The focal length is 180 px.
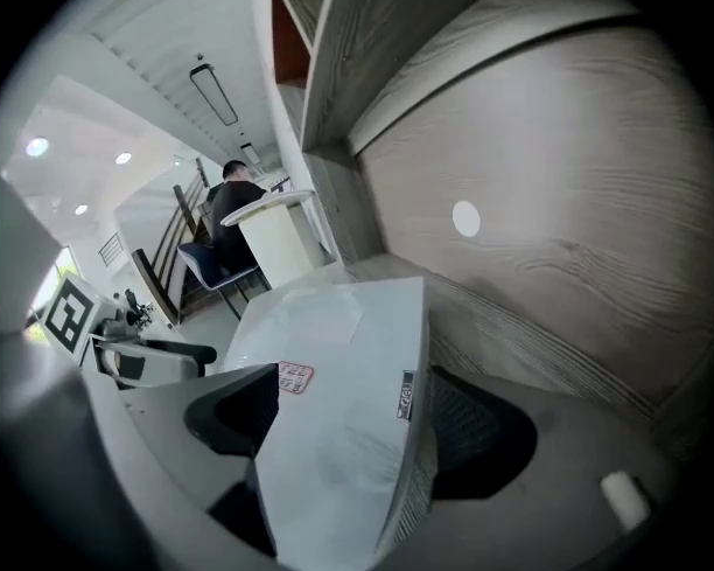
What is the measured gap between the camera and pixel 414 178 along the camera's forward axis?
0.262 meters

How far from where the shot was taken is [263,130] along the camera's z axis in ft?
8.128

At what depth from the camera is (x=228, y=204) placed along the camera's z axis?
1008mm

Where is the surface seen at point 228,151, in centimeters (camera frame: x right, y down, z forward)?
(-264.4, -275.6, 259.1)

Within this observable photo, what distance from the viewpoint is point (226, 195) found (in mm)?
1004

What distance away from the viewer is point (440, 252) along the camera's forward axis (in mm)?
296

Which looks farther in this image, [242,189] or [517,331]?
[242,189]

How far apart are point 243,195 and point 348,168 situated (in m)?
1.037

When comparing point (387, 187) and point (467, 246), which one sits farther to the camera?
point (387, 187)

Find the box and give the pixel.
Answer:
(331, 418)

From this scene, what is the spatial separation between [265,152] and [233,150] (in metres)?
0.936

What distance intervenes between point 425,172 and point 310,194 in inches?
46.38

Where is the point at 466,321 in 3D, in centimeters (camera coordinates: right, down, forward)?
(15.0, 5.0, 21.8)

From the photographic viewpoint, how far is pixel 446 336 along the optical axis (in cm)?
21.3

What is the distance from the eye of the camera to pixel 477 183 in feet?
0.548

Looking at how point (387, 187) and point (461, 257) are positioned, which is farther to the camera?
point (387, 187)

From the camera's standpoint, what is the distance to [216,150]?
2248mm

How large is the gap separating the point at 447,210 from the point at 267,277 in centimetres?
103.6
